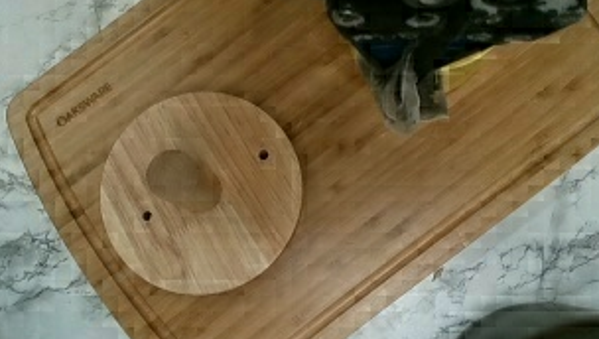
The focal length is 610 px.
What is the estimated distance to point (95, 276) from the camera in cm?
44.2

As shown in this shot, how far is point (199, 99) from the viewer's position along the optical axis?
431 millimetres

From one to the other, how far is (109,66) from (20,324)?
0.208m

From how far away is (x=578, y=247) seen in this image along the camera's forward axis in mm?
434

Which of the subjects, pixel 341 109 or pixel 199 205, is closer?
pixel 199 205

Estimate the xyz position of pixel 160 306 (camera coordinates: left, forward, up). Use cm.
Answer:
(9.9, 43.3, -9.8)

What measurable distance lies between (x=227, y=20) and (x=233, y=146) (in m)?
0.108

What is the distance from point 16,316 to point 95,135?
0.151 meters

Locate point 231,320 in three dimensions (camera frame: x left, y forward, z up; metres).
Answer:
(0.048, 0.428, -0.107)

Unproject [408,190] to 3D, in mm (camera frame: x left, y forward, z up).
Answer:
(-78, 432, -15)

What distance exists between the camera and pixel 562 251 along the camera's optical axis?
0.434 meters

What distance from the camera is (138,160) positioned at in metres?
0.427

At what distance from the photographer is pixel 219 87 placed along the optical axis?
0.457 meters

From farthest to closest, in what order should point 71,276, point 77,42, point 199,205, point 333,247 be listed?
point 77,42 > point 71,276 > point 333,247 > point 199,205

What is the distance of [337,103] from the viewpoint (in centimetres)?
44.7

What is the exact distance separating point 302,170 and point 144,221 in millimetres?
117

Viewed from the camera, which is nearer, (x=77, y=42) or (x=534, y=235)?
(x=534, y=235)

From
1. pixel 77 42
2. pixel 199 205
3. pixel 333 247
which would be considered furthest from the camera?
pixel 77 42

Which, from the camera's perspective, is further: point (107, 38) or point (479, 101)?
point (107, 38)

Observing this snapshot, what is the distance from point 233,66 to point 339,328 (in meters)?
0.208

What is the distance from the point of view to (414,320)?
435 mm

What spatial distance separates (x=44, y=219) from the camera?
0.472 metres

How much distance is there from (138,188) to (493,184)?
0.815ft
